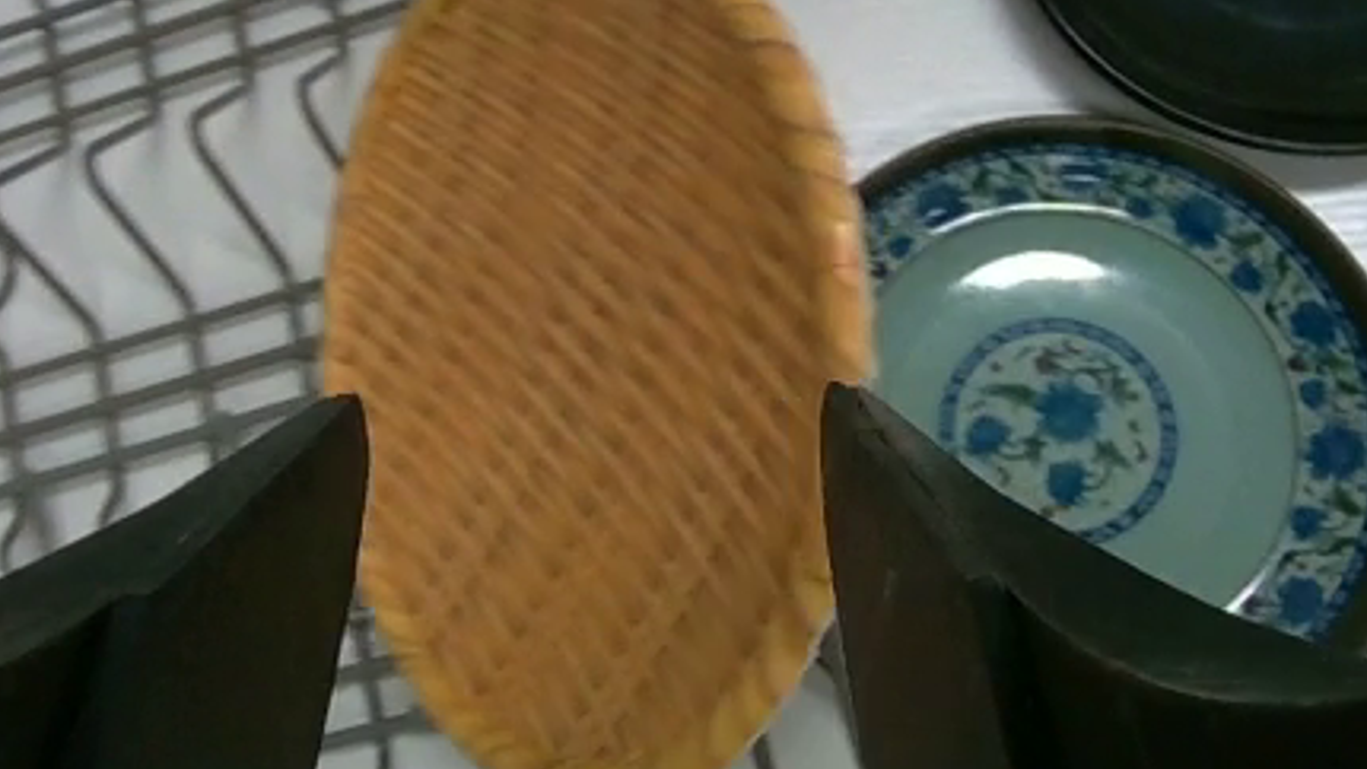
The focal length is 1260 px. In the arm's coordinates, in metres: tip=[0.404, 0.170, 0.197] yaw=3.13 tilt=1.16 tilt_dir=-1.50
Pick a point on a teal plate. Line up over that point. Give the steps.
Teal plate: pixel (1120, 322)
Going straight down, the gripper lands at: (688, 487)
Error right in the picture ≈ 0.091 m
Error up in the picture ≈ 0.045 m
Picture right, in the arm's axes = (cos(yaw), sin(yaw)) = (cos(3.13), sin(3.13)) = (-1.000, 0.012)
Picture up, in the arm's axes = (-sin(yaw), cos(yaw)) = (-0.012, -1.000)
Move = error right × picture right + error up × picture up = 0.091 × (-1.000, 0.012) + 0.045 × (-0.012, -1.000) = (-0.092, -0.044) m
Goal = tip + move = (0.404, 0.170) + (-0.092, -0.044) = (0.312, 0.126) m
Distance to move = √((-0.092)² + (-0.044)²) = 0.102 m
Lined up to begin with (within 0.02 m)? 0.102 ≥ 0.02, so no
